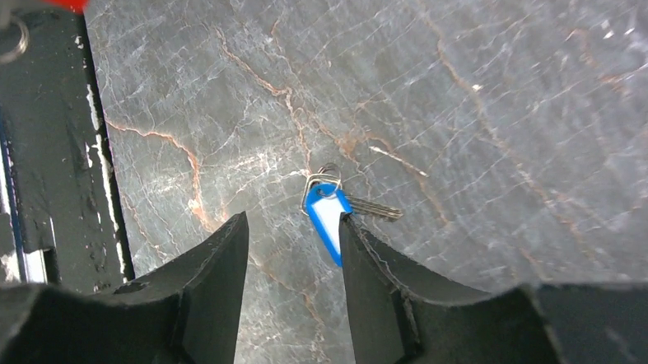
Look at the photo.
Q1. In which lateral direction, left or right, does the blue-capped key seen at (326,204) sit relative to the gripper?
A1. Pretty sure it's right.

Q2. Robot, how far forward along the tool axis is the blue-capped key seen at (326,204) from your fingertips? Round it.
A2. I'd say 0.03 m.

